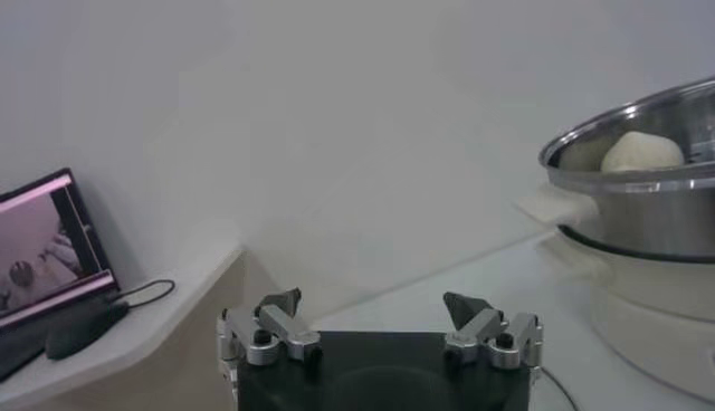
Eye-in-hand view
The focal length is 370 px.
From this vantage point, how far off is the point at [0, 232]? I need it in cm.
Approx. 68.3 centimeters.
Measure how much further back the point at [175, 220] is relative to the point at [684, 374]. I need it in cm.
Approx. 38.8 centimeters.
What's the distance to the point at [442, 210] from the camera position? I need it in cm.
Approx. 68.4 centimeters.
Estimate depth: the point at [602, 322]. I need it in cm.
Approx. 38.9 centimeters.
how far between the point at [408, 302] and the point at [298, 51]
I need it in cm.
Approx. 47.7 centimeters.
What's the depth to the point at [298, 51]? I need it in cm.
Approx. 62.3 centimeters.
